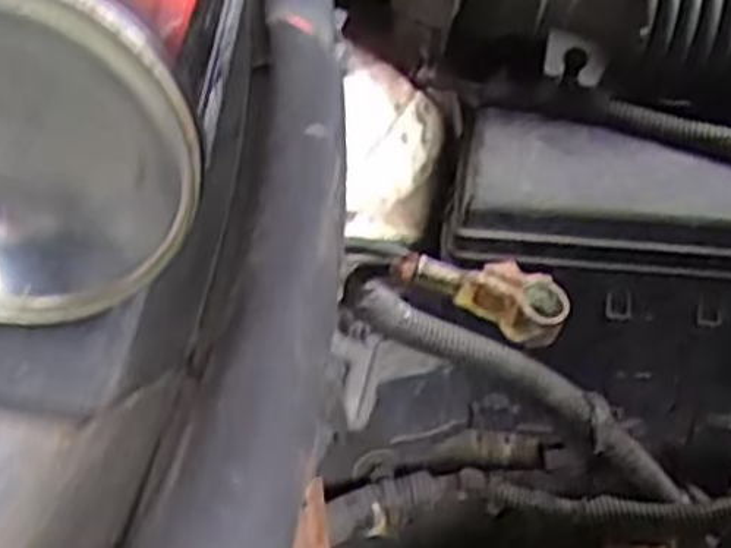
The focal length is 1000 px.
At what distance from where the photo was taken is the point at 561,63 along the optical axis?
440mm

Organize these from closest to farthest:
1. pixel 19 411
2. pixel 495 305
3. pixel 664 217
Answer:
pixel 19 411 → pixel 495 305 → pixel 664 217

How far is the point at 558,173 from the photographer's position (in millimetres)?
421

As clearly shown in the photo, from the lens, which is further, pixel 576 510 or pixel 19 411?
pixel 576 510

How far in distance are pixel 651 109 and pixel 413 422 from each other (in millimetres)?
178

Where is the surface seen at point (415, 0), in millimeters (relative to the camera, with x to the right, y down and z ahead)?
(22, -121, 442)

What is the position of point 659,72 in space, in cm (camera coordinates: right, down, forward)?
(12.9, -8.8, 43.3)

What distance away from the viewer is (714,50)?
16.63 inches

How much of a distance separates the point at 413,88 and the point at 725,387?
199 mm

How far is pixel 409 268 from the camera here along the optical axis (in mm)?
347

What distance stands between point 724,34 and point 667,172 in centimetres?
6.4

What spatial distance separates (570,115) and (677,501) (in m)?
0.18

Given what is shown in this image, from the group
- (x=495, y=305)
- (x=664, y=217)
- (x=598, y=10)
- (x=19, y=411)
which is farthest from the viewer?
(x=598, y=10)

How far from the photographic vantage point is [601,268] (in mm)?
406

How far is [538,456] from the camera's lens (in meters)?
0.51

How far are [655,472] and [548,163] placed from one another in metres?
0.15

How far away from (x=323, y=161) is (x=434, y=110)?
1.019ft

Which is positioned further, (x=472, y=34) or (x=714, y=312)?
(x=472, y=34)

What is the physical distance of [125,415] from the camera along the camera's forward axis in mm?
160

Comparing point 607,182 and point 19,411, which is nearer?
point 19,411

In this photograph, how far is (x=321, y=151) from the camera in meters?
0.19

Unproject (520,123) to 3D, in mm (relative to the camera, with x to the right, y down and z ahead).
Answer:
(72, -69, 458)

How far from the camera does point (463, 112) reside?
1.645 ft
